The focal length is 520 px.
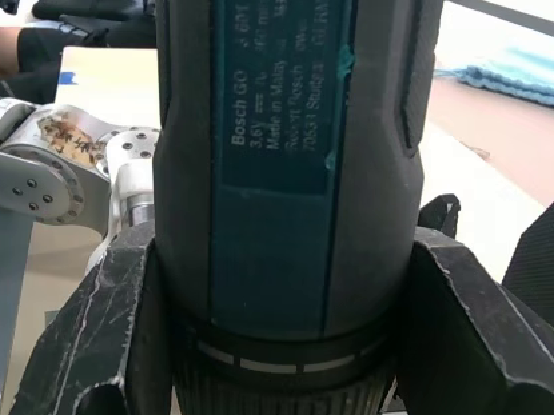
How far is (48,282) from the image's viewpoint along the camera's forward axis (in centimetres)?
29.4

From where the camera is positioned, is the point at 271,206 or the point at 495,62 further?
the point at 495,62

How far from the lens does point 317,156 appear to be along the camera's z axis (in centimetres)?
6.1

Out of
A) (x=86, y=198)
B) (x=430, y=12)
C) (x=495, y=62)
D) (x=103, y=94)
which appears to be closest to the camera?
(x=430, y=12)

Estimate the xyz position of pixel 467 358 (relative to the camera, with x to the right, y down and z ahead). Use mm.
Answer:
(22, 17, 64)

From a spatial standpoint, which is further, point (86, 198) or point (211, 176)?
point (86, 198)

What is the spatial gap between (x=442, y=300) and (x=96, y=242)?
292mm

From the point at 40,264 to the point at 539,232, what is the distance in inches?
10.32

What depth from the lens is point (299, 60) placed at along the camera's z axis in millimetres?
58

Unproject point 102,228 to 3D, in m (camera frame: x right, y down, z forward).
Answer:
(-0.095, 0.012, 0.283)

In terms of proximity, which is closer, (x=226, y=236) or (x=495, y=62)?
(x=226, y=236)

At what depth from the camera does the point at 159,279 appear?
7.6 cm

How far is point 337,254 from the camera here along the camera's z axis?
0.07m

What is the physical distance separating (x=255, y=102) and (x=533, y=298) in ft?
0.43

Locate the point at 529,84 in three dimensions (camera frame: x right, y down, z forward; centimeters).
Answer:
(31.8, -15.6, 67.8)

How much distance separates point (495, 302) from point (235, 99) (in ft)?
0.13

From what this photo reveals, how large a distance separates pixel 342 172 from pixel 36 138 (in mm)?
245

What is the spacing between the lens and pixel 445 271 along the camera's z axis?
0.234 feet

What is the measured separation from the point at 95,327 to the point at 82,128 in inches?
9.43

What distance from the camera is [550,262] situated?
154mm

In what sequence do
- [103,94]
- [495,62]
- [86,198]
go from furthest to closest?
[495,62] → [103,94] → [86,198]

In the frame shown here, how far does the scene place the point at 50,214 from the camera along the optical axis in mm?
277

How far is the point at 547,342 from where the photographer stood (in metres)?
0.06
